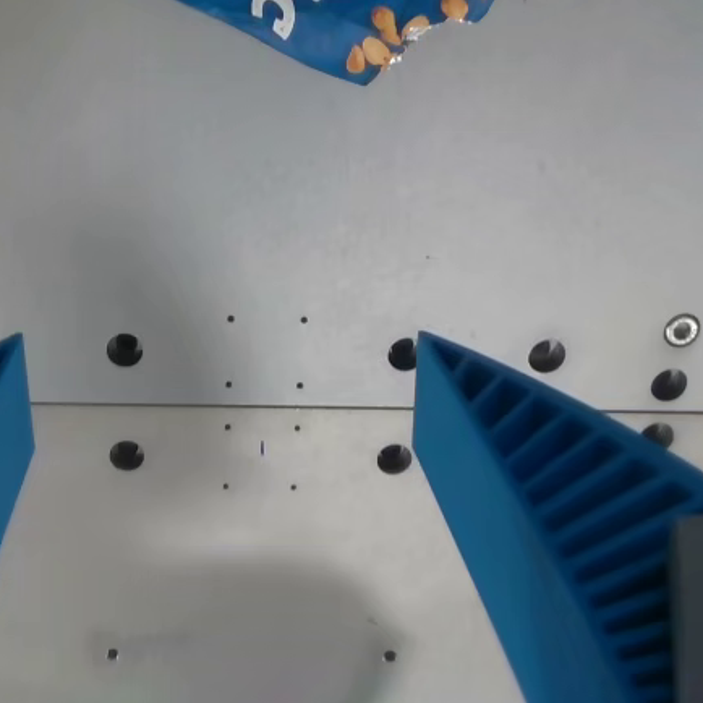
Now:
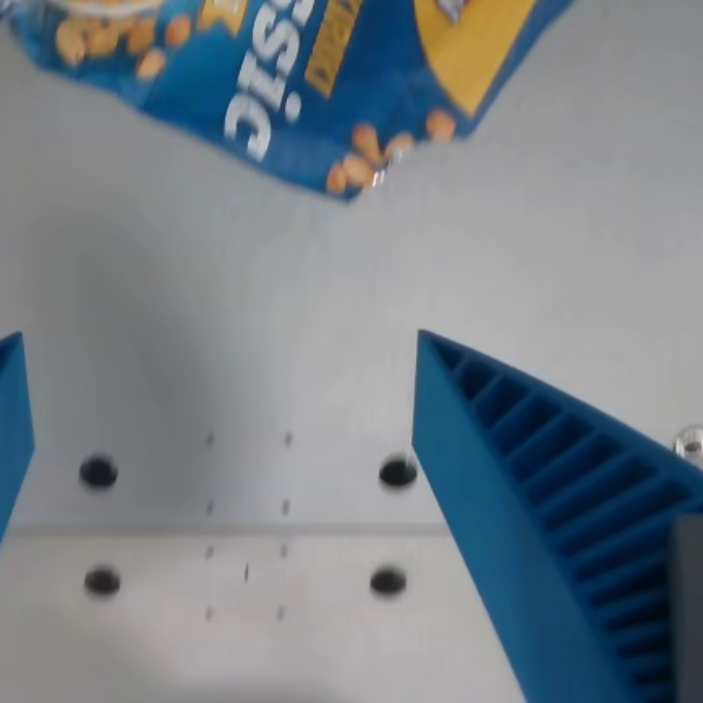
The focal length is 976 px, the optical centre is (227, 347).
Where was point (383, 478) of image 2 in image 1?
[391, 361]
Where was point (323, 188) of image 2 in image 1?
[342, 70]
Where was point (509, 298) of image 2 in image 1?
[513, 185]
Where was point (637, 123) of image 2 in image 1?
[637, 16]
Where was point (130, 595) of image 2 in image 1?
[152, 468]
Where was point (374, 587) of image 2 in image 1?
[381, 465]
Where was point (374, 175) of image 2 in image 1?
[391, 59]
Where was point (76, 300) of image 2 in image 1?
[108, 182]
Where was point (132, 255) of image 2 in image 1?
[160, 138]
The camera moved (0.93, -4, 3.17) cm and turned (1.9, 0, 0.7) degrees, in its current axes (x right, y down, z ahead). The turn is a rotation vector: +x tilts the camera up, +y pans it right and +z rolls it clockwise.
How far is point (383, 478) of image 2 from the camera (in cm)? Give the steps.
Match in image 1: (391, 361)
Lens distortion: small
With the camera's turn undone = (391, 361) rotated by (-1.9, 0, -0.7) degrees = (392, 391)
Parallax in y = 391 - 478 = -87 px
Pixels from centre = 391 - 347 = 44 px
Depth = (focal length · move down - pixels from centre · move ahead) / parallax = (976 · (-4) - 44 · 3.17) / (-87) = (-3904 - 139.48) / (-87) = -4043.48 / (-87) = 46.5 cm
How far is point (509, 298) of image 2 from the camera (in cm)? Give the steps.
Match in image 1: (513, 185)
Lens distortion: small
With the camera's turn undone = (513, 185) rotated by (-1.9, 0, -0.7) degrees = (510, 215)
Parallax in y = 215 - 298 = -83 px
Pixels from centre = 215 - 347 = -132 px
Depth = (focal length · move down - pixels from centre · move ahead) / parallax = (976 · (-4) - (-132) · 3.17) / (-83) = (-3904 - (-418.44)) / (-83) = -3485.56 / (-83) = 42.0 cm
